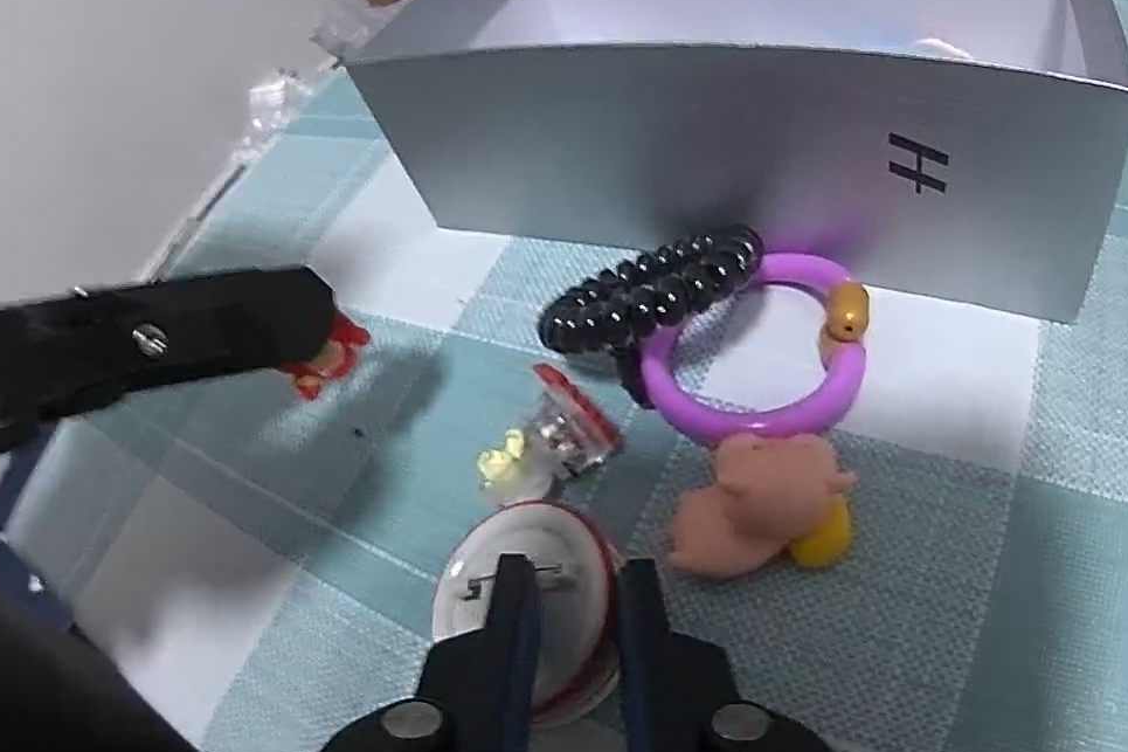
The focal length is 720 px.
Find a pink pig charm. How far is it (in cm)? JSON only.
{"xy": [755, 499], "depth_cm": 11.8}
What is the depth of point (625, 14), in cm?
22.4
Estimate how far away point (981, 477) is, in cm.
12.5
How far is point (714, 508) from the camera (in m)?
0.127
